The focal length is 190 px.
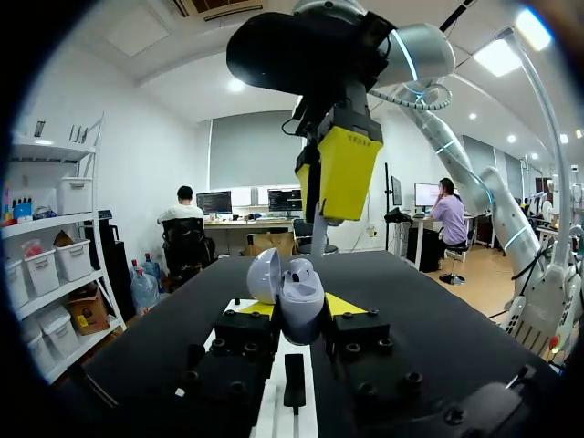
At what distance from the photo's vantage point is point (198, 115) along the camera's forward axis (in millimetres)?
2490

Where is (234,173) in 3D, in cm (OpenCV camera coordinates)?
(-105.6, -78.3, 288.8)

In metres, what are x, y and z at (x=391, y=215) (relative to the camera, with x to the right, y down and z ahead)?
(1.078, -0.083, 2.126)

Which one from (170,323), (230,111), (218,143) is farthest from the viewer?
(218,143)

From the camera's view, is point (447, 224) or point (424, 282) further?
point (447, 224)

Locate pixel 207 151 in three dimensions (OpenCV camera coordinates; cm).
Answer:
(-159.8, -122.8, 285.7)

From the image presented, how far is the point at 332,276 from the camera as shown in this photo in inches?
20.06

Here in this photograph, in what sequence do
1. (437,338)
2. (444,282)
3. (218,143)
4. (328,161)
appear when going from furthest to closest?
(218,143) > (444,282) > (437,338) > (328,161)

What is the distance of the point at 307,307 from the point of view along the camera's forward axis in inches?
3.67

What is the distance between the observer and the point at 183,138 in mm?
2452

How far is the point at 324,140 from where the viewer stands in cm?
8.7

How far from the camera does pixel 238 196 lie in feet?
9.59

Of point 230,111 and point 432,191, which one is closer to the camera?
point 432,191

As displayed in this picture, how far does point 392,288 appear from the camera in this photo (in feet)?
1.31

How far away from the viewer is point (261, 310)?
0.09m

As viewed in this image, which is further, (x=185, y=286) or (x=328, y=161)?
(x=185, y=286)

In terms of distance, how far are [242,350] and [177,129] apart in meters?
3.23

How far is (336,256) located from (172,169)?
2694mm

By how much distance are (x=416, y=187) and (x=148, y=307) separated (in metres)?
3.45

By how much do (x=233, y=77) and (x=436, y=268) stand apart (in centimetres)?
350.4

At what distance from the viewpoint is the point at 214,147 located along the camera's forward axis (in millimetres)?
2855

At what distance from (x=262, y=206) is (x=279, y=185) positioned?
0.42 meters

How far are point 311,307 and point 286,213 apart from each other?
2.72 meters
